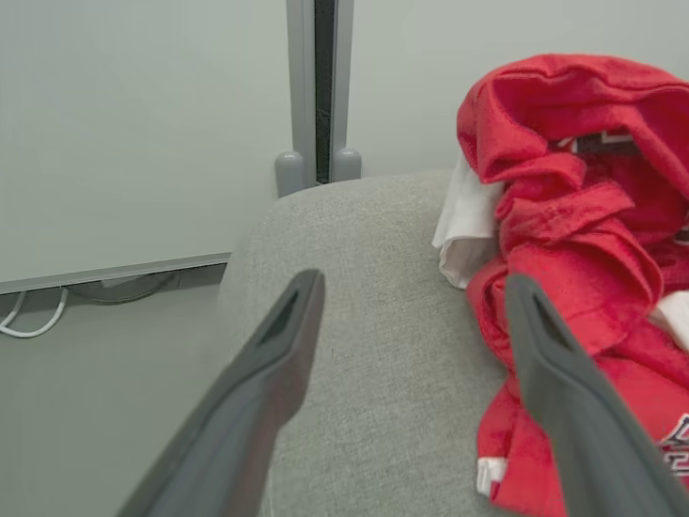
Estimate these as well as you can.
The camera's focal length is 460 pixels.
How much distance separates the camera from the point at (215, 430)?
7.1 centimeters
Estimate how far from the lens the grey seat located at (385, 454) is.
19.9 centimeters
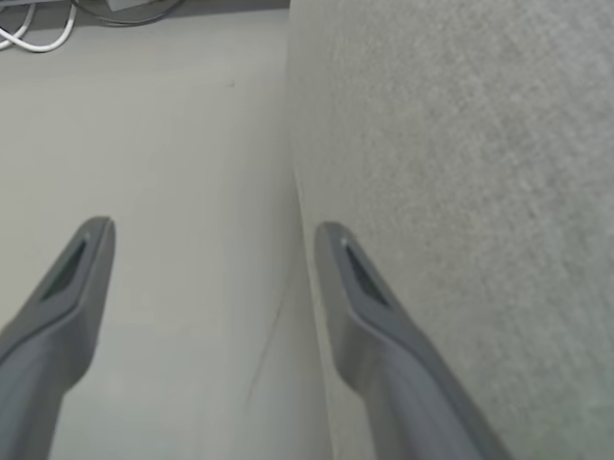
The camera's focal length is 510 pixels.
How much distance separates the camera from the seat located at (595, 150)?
10.3 centimeters
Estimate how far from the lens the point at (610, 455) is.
8.9 centimeters
